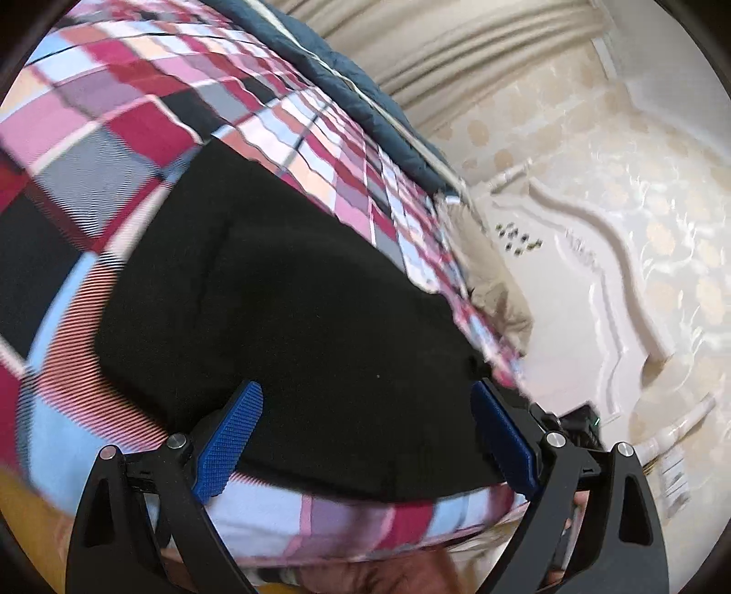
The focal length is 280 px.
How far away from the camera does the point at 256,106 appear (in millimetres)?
245

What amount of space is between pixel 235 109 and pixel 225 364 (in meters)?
0.253

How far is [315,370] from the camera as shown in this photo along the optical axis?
0.463 ft

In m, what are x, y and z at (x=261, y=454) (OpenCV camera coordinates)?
(-0.045, 0.064, 0.102)

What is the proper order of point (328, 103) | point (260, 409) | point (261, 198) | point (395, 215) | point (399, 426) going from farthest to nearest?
point (328, 103) > point (395, 215) > point (399, 426) > point (261, 198) > point (260, 409)

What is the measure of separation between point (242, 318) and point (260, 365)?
0.074ft

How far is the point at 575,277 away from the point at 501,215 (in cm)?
54.0

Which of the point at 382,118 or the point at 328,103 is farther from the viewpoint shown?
the point at 382,118

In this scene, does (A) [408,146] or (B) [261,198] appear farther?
(A) [408,146]

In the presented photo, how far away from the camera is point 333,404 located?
14.2 centimetres

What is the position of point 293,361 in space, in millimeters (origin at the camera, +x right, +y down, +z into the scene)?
(-36, 28, 133)

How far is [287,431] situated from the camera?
0.117 m

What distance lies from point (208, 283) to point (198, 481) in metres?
0.083

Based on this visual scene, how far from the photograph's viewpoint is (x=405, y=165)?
844mm

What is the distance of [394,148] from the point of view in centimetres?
79.0

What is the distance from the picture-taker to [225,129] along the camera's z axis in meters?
0.179

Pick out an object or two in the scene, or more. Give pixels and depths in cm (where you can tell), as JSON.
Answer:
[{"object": "plaid bed", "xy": [114, 114]}, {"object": "black pants", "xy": [293, 311], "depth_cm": 14.0}]

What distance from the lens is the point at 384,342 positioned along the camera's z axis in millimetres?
188
